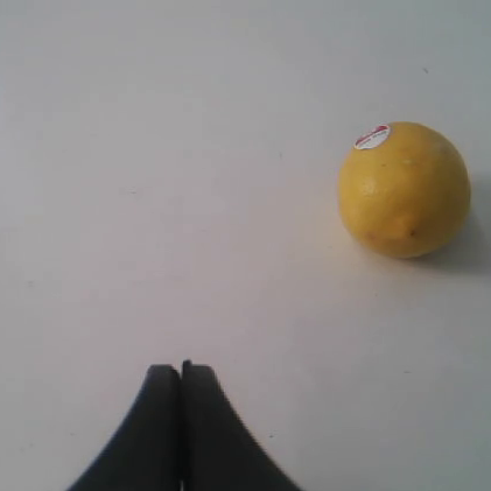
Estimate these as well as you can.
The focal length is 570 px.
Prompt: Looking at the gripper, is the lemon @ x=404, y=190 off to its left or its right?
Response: Right

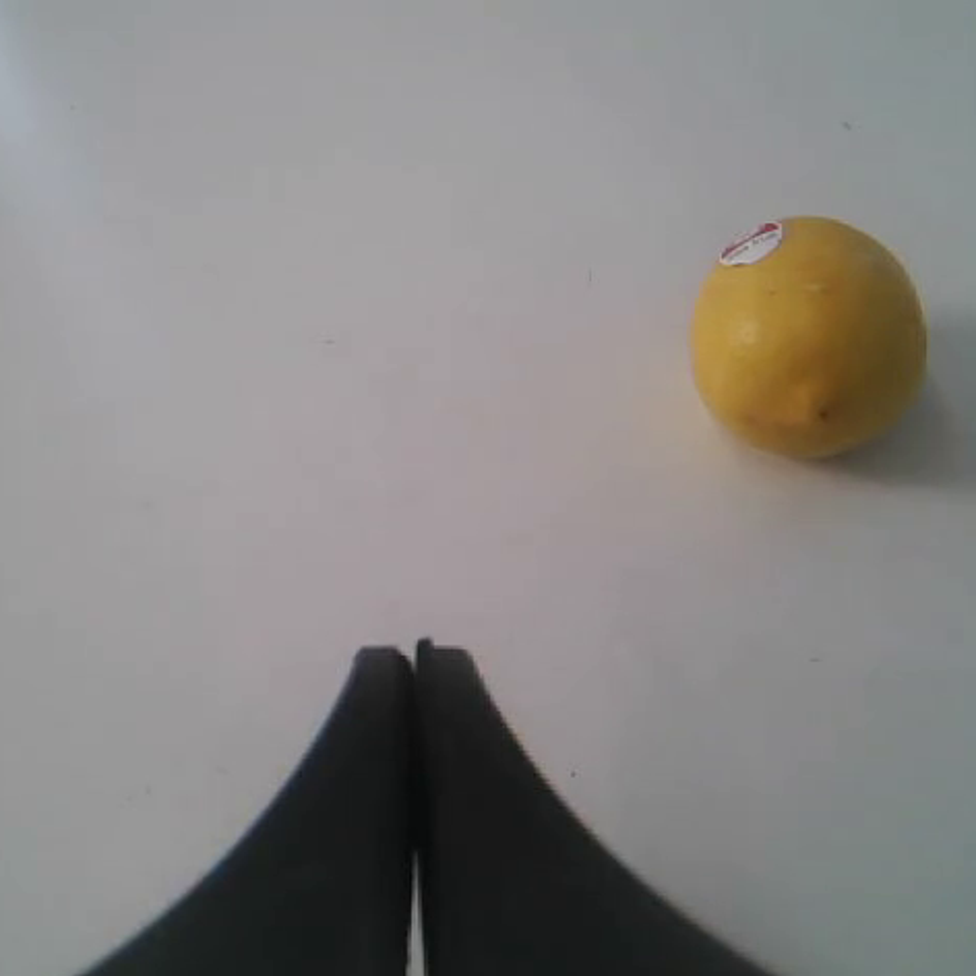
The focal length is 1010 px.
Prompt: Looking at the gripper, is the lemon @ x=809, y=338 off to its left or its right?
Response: Right

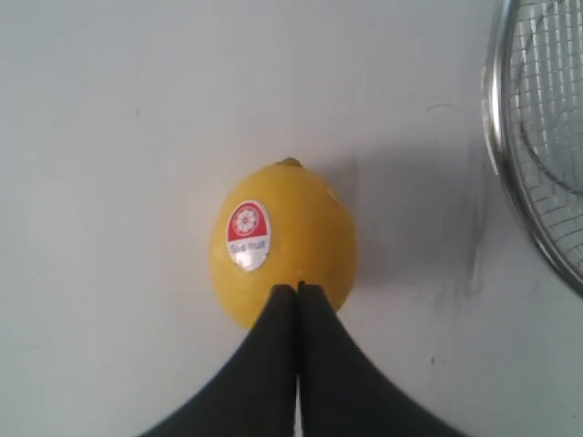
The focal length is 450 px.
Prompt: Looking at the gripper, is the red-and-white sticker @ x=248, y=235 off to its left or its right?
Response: Left

